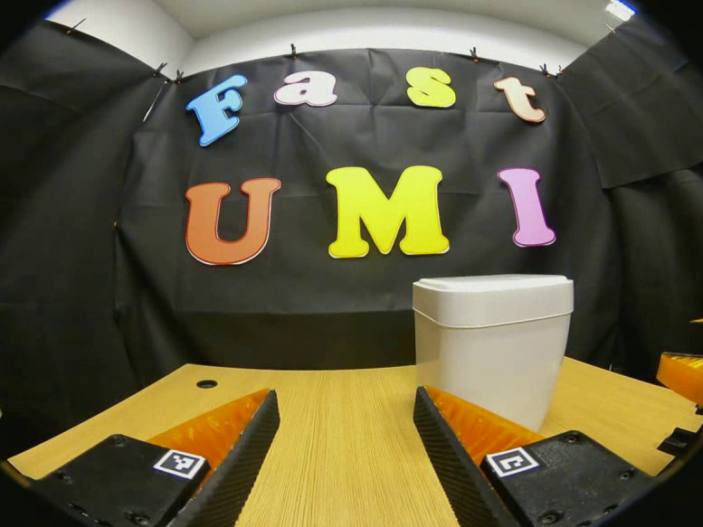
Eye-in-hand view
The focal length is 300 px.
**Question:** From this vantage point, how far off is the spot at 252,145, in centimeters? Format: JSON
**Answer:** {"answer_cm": 78.2}

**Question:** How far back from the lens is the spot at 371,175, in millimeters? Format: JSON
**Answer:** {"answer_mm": 787}

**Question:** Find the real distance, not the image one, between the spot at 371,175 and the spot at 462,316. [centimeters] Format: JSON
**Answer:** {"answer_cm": 62.5}

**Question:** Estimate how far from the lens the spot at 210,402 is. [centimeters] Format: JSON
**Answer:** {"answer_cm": 44.0}

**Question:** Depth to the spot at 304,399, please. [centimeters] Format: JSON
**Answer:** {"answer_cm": 49.5}

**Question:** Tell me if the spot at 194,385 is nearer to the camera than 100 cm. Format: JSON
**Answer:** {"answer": true}

